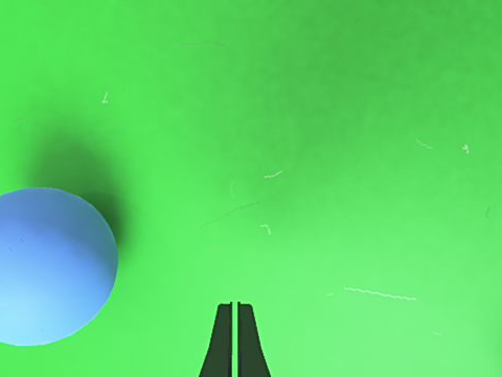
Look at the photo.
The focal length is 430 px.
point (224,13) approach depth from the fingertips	3.6 cm
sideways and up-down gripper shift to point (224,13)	0.3 cm left, then 6.4 cm up
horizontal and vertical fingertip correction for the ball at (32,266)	4.7 cm left, then 0.9 cm up
